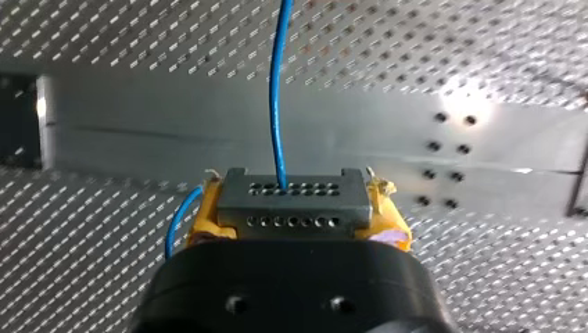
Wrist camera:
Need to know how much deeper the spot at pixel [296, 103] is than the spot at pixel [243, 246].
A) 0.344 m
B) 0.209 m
A)

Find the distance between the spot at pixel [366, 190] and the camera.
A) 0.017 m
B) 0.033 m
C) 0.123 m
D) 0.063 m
C)

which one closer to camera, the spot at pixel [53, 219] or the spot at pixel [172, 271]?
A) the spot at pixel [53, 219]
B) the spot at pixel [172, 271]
B)

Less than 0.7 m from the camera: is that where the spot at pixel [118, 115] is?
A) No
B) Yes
B)

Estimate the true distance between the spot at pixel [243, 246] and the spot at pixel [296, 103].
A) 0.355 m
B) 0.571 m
A)

